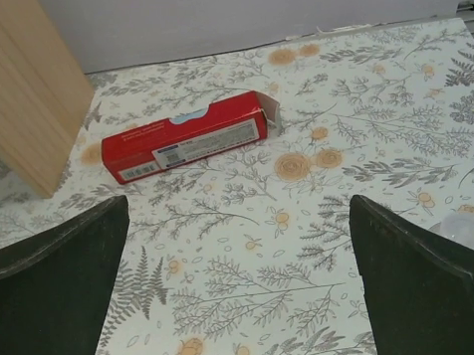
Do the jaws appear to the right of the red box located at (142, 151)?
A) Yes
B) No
A

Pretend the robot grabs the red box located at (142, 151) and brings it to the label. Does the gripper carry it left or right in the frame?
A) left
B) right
B

